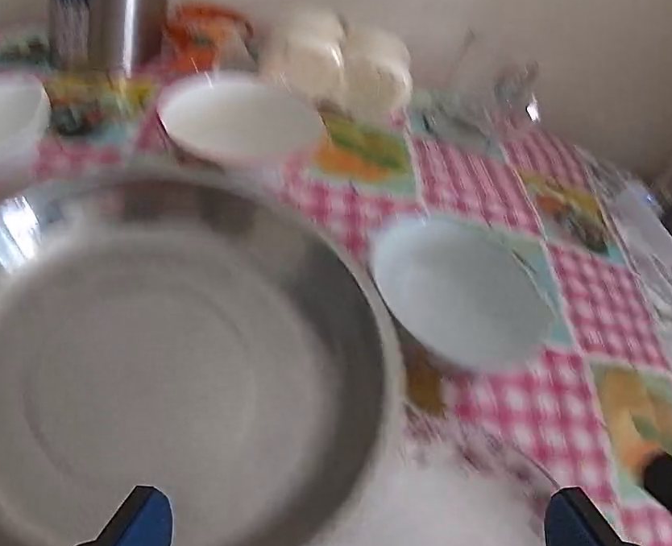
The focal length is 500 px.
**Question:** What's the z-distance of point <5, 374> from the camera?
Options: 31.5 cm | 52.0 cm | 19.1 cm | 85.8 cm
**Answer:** 19.1 cm

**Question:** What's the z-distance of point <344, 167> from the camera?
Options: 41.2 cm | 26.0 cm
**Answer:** 41.2 cm

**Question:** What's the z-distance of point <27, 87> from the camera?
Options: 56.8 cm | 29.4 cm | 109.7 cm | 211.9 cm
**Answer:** 29.4 cm

